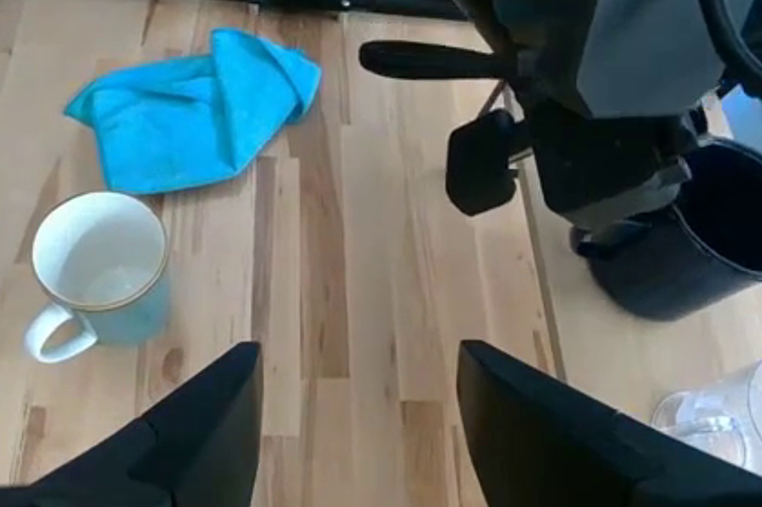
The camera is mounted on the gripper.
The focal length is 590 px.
<question>Which direction, right or left, is a sideways-moving arm going if it passes over the handle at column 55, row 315 before the black mug?</question>
<answer>right</answer>
<question>Which way does the handle slide in the picture if it's pulled toward the black mug, left or right?</question>
<answer>right</answer>
<question>With y pointing up, when moving the mouse from the handle to the black mug, is the vertical offset positive or negative?</question>
<answer>positive</answer>
